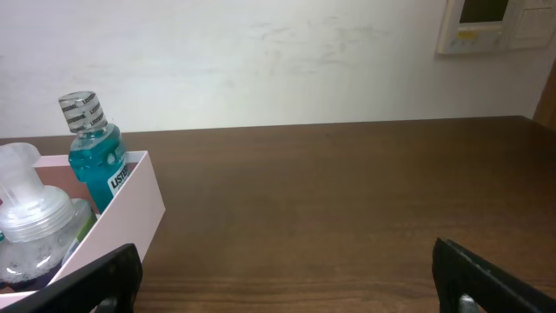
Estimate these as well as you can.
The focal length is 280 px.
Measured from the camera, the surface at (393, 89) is 58.6 centimetres away.
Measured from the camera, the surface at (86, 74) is 56.5 centimetres away.
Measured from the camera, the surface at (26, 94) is 58.4 centimetres away.
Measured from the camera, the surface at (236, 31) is 52.9 centimetres away.
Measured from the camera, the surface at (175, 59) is 55.3 centimetres away.
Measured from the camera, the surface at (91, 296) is 6.6 centimetres away.
